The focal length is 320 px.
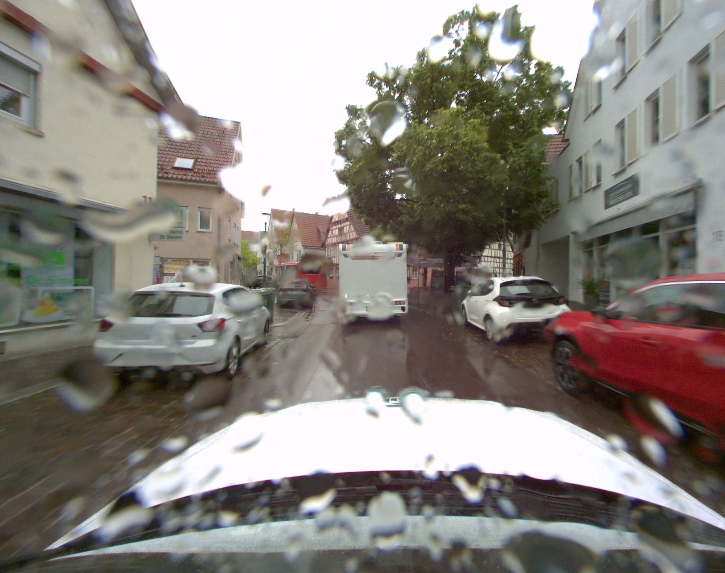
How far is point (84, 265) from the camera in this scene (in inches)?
337

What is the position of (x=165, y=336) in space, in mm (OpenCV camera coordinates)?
(-2622, 654, 4624)

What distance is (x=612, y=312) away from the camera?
310cm

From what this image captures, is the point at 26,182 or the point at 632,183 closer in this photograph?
the point at 26,182

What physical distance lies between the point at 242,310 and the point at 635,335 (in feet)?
18.5

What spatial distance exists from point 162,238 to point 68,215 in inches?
82.2

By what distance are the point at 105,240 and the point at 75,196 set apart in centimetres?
117

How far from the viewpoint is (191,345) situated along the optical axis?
15.3 ft

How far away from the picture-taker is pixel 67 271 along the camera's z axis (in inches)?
293

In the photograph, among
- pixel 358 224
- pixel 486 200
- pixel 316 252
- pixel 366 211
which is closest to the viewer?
pixel 486 200

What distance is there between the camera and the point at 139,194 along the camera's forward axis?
8486 mm

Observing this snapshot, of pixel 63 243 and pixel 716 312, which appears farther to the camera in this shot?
pixel 63 243

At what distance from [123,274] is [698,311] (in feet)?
33.2

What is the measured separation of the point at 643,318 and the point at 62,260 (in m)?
9.53

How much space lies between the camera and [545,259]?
52.2 feet

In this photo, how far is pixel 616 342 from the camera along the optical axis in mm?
2996

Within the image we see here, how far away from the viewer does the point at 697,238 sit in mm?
5721

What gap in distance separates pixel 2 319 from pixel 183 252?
12.5 meters

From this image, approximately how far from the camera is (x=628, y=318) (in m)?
2.99

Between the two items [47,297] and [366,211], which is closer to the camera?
[47,297]

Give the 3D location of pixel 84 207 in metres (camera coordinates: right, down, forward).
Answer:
(-5.61, -1.59, 7.05)

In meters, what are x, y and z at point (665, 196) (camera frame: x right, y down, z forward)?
(6.75, -1.97, 6.39)

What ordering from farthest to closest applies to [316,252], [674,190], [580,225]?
[316,252] → [580,225] → [674,190]
